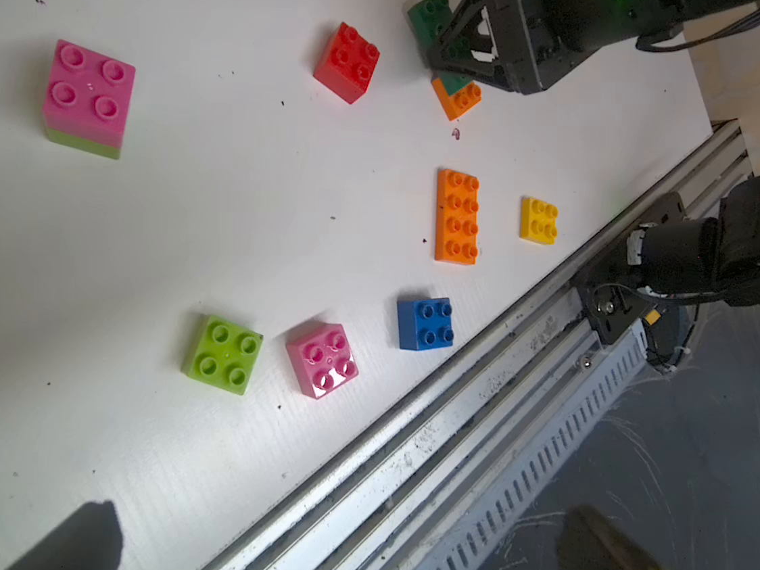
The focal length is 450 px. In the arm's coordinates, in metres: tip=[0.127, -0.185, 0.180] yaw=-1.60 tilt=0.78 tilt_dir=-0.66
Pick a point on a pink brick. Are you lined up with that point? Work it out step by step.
Pink brick: at (90, 84)
Where the gripper would land if it went straight down: (177, 412)
Offset right in the picture ≈ -0.051 m
Offset up in the picture ≈ 0.140 m
Picture right, in the arm's axes = (cos(yaw), sin(yaw)) = (cos(-1.60), sin(-1.60)) = (-0.029, -1.000)
Picture up, in the arm's axes = (-sin(yaw), cos(yaw)) = (1.000, -0.029)
Move = offset right × picture right + offset up × picture up = -0.051 × (-0.029, -1.000) + 0.140 × (1.000, -0.029) = (0.141, 0.047) m
Target = tip + move = (0.127, -0.185) + (0.141, 0.047) = (0.268, -0.138) m
Distance to move = √(0.141² + 0.047²) = 0.149 m
Lined up (within 0.02 m)? 0.149 ≥ 0.02, so no
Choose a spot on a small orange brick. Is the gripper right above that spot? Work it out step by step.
Small orange brick: at (456, 191)
Where the gripper would land if it went straight down: (177, 412)
Offset right in the picture ≈ 0.187 m
Offset up in the picture ≈ 0.136 m
Picture right, in the arm's axes = (cos(yaw), sin(yaw)) = (cos(-1.60), sin(-1.60)) = (-0.029, -1.000)
Picture up, in the arm's axes = (-sin(yaw), cos(yaw)) = (1.000, -0.029)
Move = offset right × picture right + offset up × picture up = 0.187 × (-0.029, -1.000) + 0.136 × (1.000, -0.029) = (0.131, -0.191) m
Target = tip + move = (0.127, -0.185) + (0.131, -0.191) = (0.258, -0.376) m
Distance to move = √(0.131² + (-0.191)²) = 0.232 m
Lined up (within 0.02 m)? 0.232 ≥ 0.02, so no
